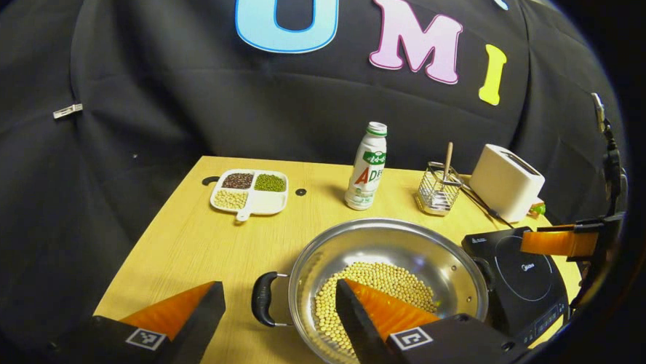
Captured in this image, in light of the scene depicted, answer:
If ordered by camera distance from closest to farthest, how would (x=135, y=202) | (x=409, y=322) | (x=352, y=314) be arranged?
(x=409, y=322)
(x=352, y=314)
(x=135, y=202)

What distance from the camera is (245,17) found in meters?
0.449

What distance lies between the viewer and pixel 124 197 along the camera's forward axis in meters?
0.506

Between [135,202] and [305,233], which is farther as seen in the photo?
[135,202]

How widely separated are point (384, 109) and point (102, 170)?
2.940ft

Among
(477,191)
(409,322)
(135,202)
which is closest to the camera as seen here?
(409,322)

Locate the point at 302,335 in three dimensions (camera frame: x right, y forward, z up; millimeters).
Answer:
(-10, 175, -164)

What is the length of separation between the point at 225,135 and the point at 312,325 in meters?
0.583

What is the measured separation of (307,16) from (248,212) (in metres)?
0.600

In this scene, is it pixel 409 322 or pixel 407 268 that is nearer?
pixel 409 322

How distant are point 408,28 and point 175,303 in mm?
859

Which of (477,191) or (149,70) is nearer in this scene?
(149,70)

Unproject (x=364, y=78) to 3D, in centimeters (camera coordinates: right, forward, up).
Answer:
(14.1, 64.6, 35.3)

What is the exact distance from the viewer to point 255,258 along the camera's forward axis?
0.343 m

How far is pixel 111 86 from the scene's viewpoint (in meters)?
0.382

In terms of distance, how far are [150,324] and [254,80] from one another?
2.120ft

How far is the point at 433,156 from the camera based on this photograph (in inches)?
32.62

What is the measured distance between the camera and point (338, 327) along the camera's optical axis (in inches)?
9.80

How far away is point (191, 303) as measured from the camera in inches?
3.83

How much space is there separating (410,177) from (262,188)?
0.451 m

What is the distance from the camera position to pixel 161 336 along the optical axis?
5.9 cm

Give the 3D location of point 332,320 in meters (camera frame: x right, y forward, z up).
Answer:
(0.022, 0.259, -0.207)

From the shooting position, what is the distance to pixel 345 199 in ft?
1.729
